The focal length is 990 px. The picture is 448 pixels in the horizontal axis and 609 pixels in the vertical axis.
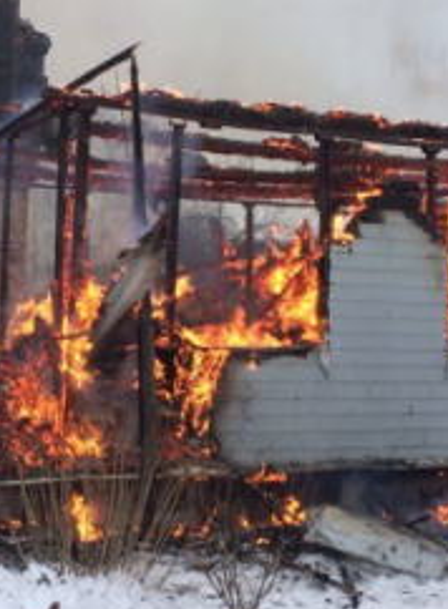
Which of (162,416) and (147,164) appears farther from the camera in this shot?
(147,164)

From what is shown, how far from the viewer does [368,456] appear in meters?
10.5

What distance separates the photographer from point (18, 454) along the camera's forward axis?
29.4 ft

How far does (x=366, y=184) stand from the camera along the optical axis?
1082 centimetres

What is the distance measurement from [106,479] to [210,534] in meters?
1.05

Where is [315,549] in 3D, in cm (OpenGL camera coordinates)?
(82, -221, -915)

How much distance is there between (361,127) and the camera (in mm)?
10287

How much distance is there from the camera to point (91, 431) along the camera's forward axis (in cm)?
961

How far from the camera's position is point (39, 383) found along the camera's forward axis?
9962 millimetres

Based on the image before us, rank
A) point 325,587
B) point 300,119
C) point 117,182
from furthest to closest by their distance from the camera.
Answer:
point 117,182 → point 300,119 → point 325,587

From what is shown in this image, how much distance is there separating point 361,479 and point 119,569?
12.4 feet

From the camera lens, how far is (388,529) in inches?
358

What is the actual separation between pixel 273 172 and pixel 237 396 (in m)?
3.97

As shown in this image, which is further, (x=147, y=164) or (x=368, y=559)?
(x=147, y=164)

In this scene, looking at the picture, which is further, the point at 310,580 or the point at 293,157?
the point at 293,157

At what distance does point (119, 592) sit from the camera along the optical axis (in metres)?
7.11

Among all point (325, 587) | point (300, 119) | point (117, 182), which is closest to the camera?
point (325, 587)

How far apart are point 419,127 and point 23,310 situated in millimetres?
5698

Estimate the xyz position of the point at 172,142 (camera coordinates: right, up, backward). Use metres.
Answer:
(-0.52, 1.63, -9.86)

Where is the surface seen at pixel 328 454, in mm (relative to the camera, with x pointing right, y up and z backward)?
(1055, -1514, -10247)

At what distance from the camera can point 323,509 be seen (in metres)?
9.12

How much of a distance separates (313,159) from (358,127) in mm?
945

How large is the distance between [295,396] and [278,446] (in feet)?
1.74
